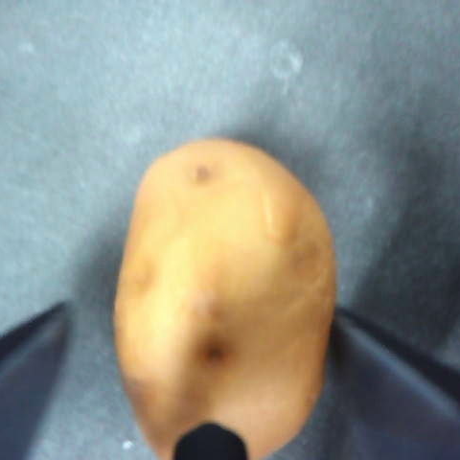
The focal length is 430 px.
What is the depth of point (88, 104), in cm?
16.1
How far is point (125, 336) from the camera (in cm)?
10.8
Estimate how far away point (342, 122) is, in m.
0.164
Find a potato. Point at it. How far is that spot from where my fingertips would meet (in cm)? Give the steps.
Where the fingertips would meet: pixel (204, 311), depth ≈ 13.4 cm
Potato: pixel (226, 292), depth ≈ 10.0 cm
Forward = object depth - fingertip depth = 10.0 - 13.4 = -3.4 cm
Right of the fingertips ≈ 0.5 cm
Down from the fingertips ≈ -1.1 cm
Total distance = √(forward² + right² + down²) = √((-3.4)² + 0.5² + (-1.1)²) = 3.6 cm
